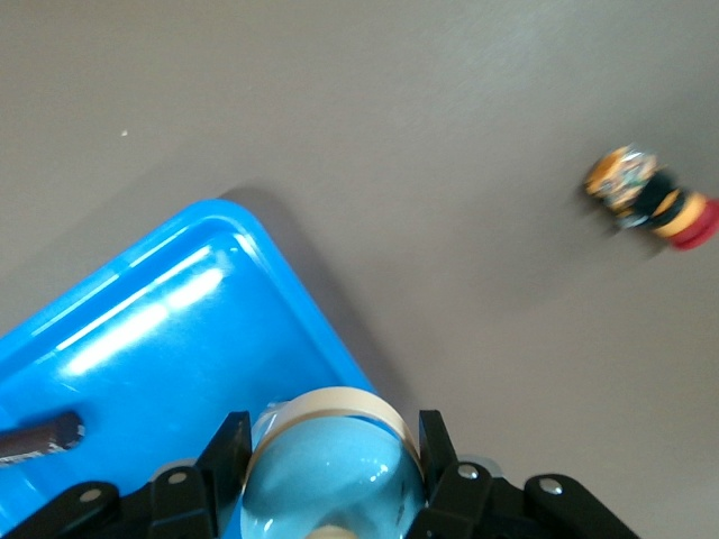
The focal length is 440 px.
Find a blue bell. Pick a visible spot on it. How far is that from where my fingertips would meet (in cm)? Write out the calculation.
Where the fingertips would meet: pixel (333, 429), depth ~ 16.4 cm
Blue bell: pixel (325, 465), depth ~ 12.1 cm
Forward = object depth - fingertip depth = 12.1 - 16.4 = -4.3 cm
Right of the fingertips ~ 0.1 cm
Down from the fingertips ~ -0.5 cm
Straight-line distance = sqrt(forward**2 + right**2 + down**2) = sqrt((-4.3)**2 + 0.1**2 + (-0.5)**2) = 4.3 cm
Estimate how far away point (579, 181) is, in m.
0.301
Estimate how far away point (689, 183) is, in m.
0.298
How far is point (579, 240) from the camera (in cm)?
31.0
